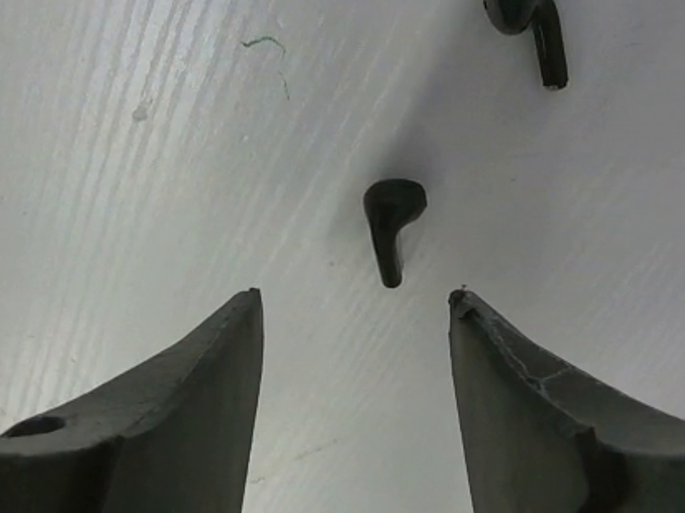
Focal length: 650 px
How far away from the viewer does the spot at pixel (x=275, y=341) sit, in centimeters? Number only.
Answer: 19.9
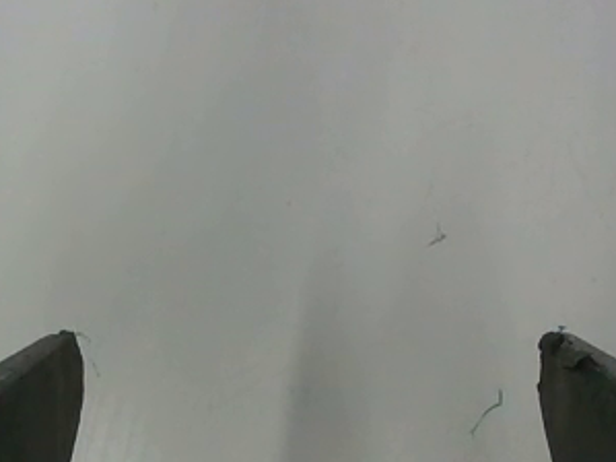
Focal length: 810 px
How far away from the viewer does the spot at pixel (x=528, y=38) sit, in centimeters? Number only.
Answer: 28.8
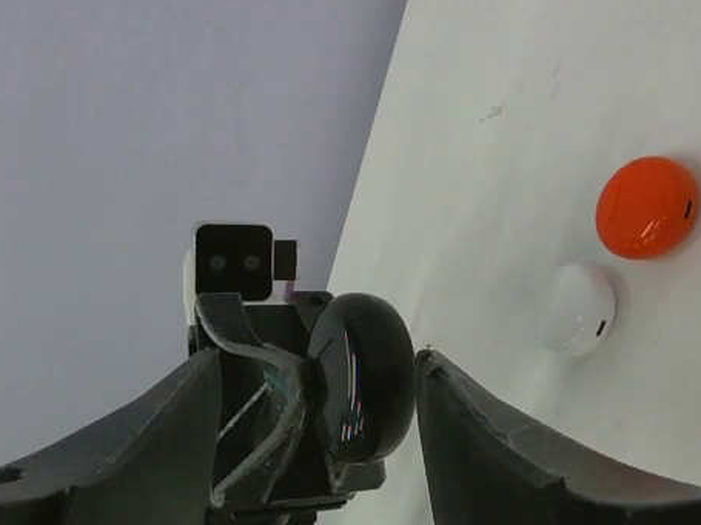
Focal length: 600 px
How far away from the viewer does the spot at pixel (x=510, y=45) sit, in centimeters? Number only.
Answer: 45.7
